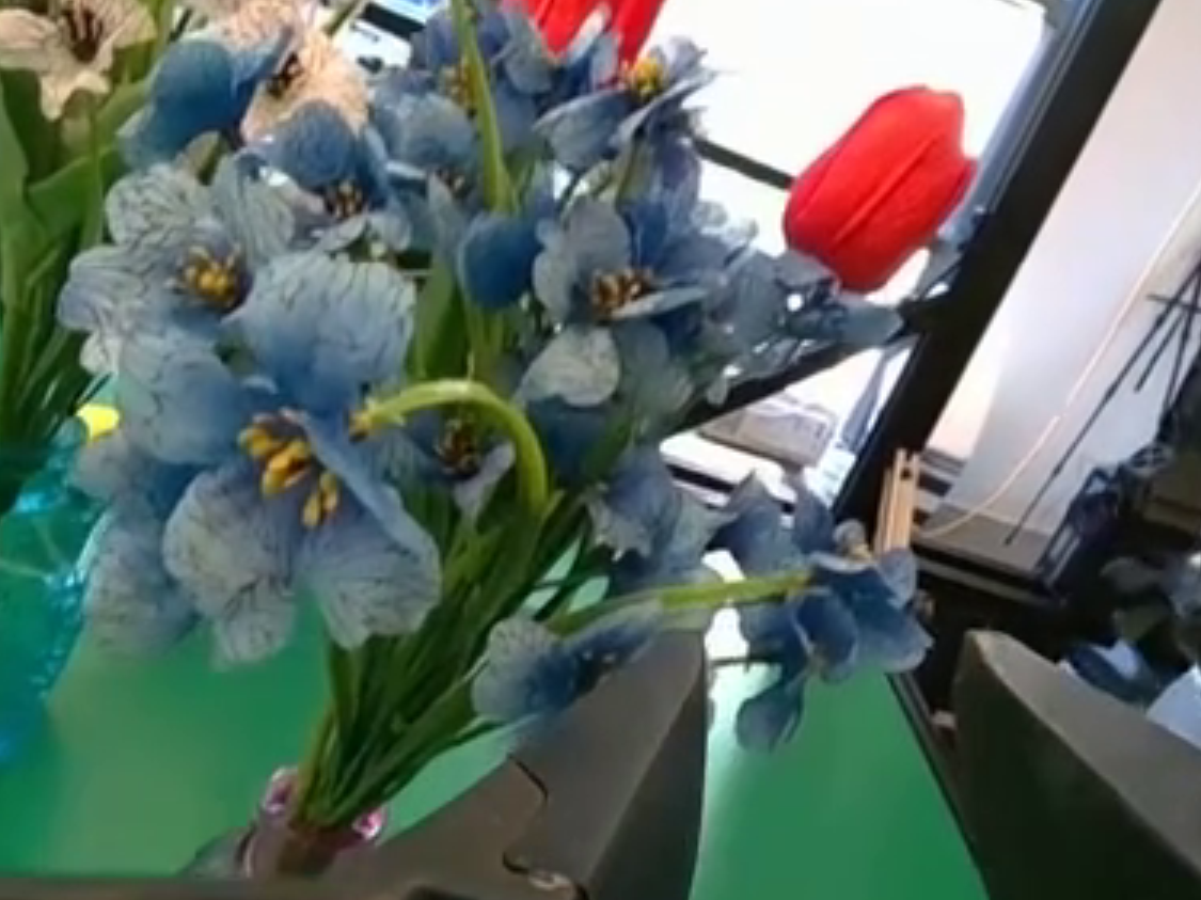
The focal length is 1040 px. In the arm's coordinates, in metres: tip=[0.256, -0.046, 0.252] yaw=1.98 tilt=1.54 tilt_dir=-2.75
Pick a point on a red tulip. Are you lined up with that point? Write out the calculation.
Red tulip: at (882, 187)
Spot straight below the gripper: below the image
Error right in the image ≈ 0.006 m
Error up in the image ≈ 0.120 m
Image right, in the arm's axes = (cos(yaw), sin(yaw)) = (cos(1.98), sin(1.98)) = (-0.398, 0.917)
Image up, in the arm's axes = (-sin(yaw), cos(yaw)) = (-0.917, -0.398)
Move = error right × image right + error up × image up = 0.006 × (-0.398, 0.917) + 0.120 × (-0.917, -0.398) = (-0.112, -0.042) m
Goal = tip + move = (0.256, -0.046) + (-0.112, -0.042) = (0.144, -0.088) m
Length of the move = √((-0.112)² + (-0.042)²) = 0.120 m
Lined up (within 0.02 m)? 0.120 ≥ 0.02, so no
